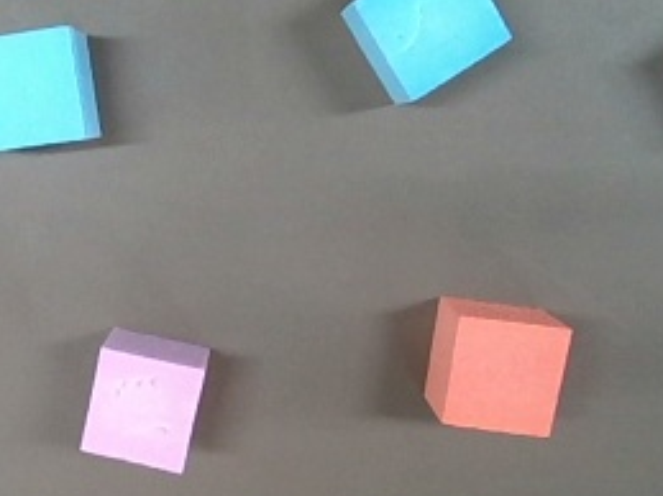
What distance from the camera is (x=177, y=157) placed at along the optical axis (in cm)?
58.5

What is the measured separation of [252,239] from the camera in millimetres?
595

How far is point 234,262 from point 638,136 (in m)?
0.242

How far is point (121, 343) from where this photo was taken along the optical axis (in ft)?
1.837

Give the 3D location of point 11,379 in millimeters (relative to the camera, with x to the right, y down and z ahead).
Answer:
(-198, 82, 592)

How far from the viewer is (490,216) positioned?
0.606 meters

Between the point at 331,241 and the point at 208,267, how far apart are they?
0.244ft

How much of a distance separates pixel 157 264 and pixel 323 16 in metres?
0.172

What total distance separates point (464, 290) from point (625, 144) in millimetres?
122

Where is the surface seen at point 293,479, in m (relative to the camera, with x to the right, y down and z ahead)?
(-0.025, 0.145, 0.617)

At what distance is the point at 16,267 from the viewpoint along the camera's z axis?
58.4cm

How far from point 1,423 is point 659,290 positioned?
15.99 inches

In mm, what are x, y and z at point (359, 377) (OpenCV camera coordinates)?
(16, 79, 612)

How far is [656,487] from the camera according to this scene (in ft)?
2.095

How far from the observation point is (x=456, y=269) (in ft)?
1.997

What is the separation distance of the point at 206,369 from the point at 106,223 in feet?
0.353

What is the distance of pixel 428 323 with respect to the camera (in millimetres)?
611

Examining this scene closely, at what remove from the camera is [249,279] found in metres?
0.598
